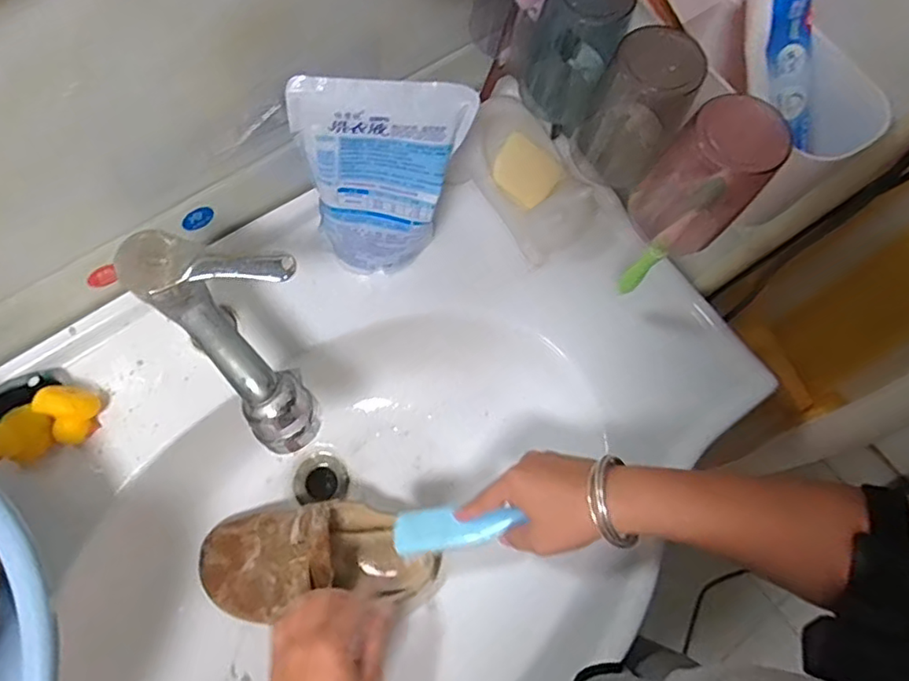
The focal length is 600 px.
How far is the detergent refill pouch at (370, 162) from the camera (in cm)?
48.7
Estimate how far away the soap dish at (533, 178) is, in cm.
57.5
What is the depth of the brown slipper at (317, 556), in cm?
58.4
